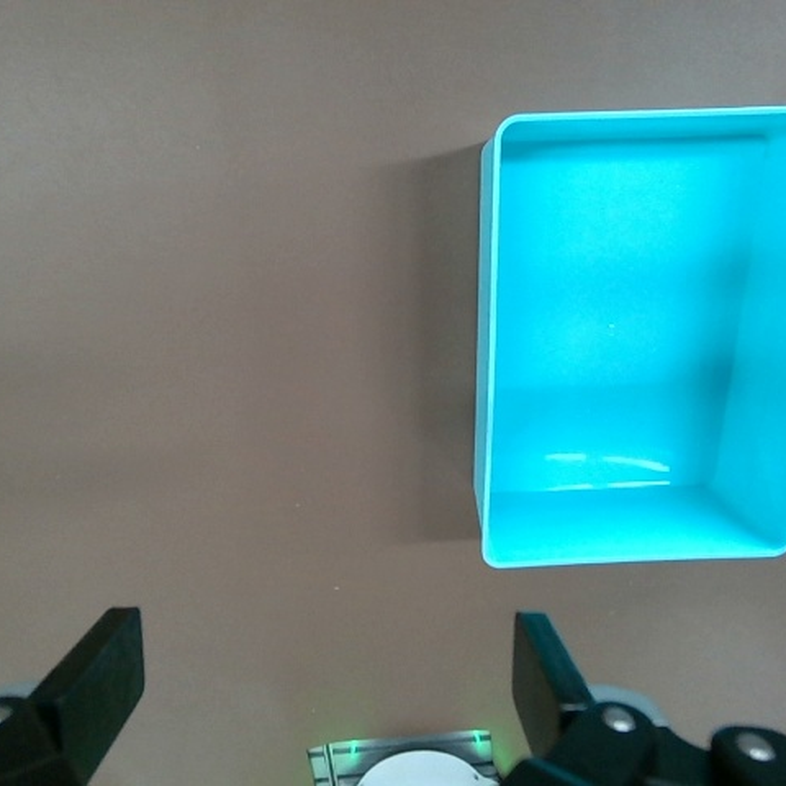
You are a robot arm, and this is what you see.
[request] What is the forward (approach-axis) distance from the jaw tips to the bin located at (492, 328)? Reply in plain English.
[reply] Still 28.3 centimetres.
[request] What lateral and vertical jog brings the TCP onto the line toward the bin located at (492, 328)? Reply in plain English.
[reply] Adjust 9.4 centimetres right and 7.4 centimetres up.
